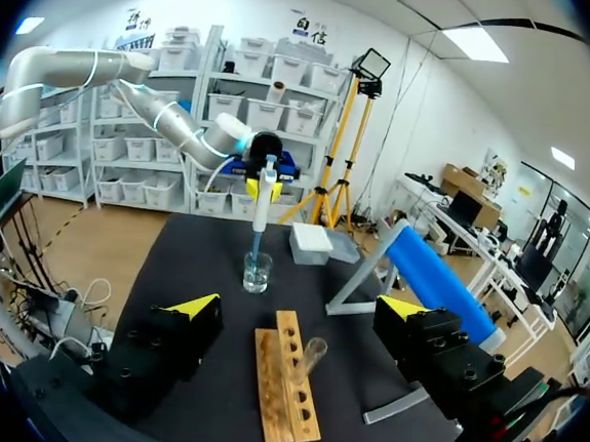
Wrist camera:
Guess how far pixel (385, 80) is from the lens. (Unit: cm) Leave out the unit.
197
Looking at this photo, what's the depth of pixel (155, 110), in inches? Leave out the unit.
18
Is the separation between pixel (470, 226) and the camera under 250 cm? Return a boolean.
True
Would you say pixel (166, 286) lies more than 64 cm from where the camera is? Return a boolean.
False
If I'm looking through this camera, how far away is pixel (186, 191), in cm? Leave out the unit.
180
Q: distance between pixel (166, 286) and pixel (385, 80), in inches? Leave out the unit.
107
